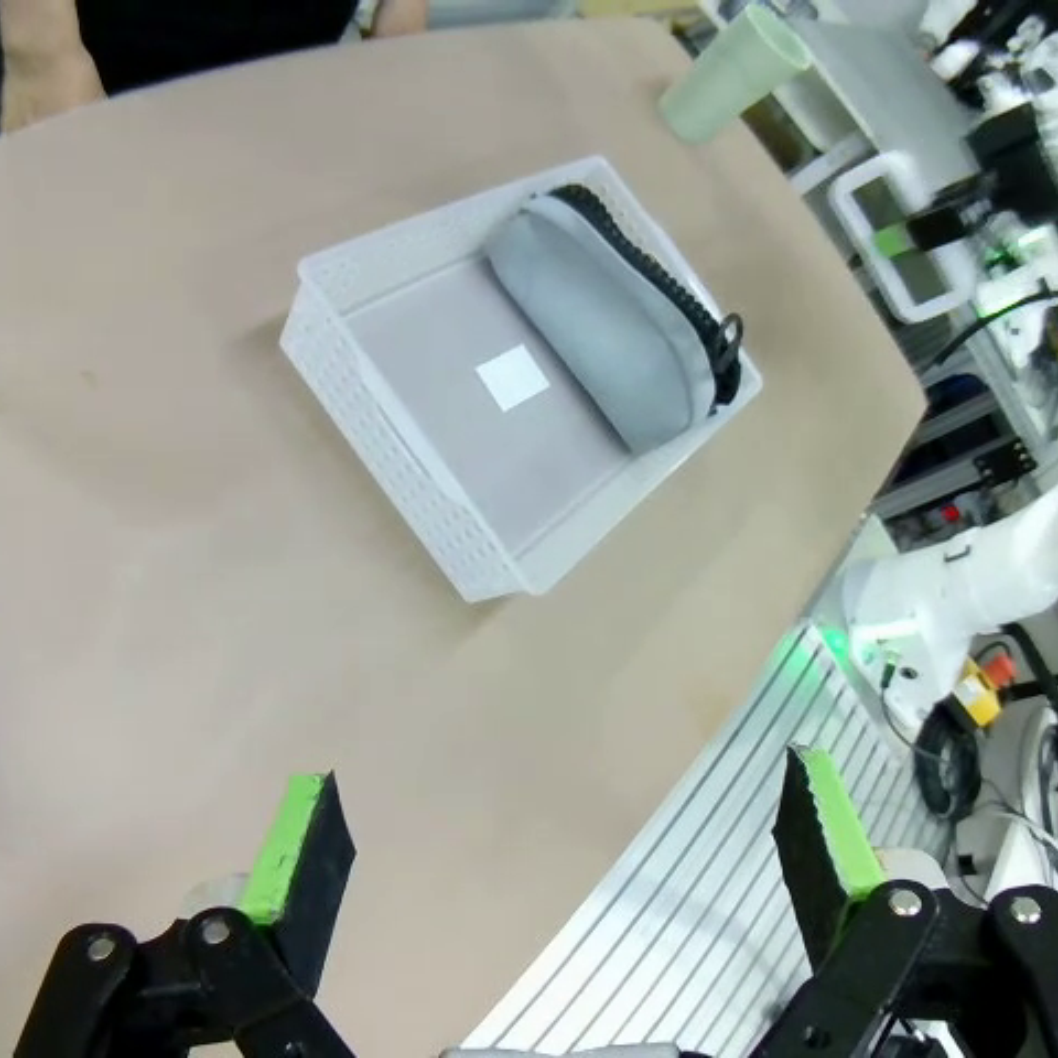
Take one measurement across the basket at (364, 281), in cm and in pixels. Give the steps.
True size ≈ 21.2 cm
Opposite edges: (418, 216), (632, 508)
Size in pixels = sqrt((632 - 418)^2 + (508 - 216)^2) = 362 px
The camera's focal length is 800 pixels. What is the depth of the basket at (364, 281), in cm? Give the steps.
Depth = focal length * true size / size in pixels = 800 * 21.2 / 362 = 46.9 cm
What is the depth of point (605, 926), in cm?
60.9
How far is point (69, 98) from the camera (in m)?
0.461
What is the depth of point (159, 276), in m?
0.422
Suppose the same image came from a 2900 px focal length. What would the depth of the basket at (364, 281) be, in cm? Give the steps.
Depth = focal length * true size / size in pixels = 2900 * 21.2 / 362 = 169.8 cm
